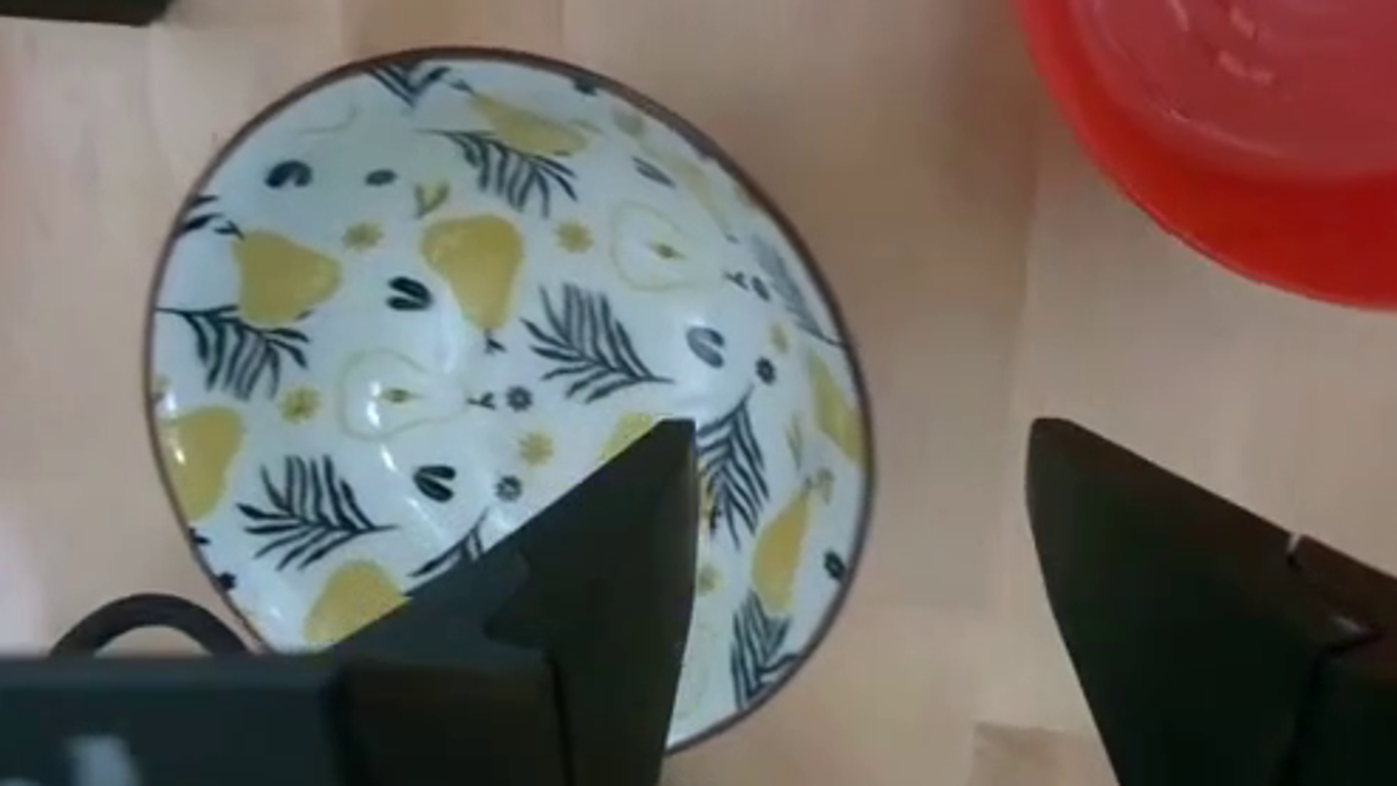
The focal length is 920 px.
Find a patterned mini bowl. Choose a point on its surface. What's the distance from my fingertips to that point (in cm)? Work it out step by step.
Where the fingertips would meet: at (854, 471), depth ≈ 10.9 cm
Patterned mini bowl: at (484, 275), depth ≈ 17.9 cm
Ahead = object depth - fingertip depth = 17.9 - 10.9 = 7.0 cm
Right of the fingertips ≈ -6.5 cm
Down from the fingertips ≈ -2.6 cm
Distance = √(ahead² + right² + down²) = √(7.0² + (-6.5)² + (-2.6)²) = 9.9 cm
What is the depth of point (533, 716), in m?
0.06
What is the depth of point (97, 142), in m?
0.20
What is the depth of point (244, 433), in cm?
16.0
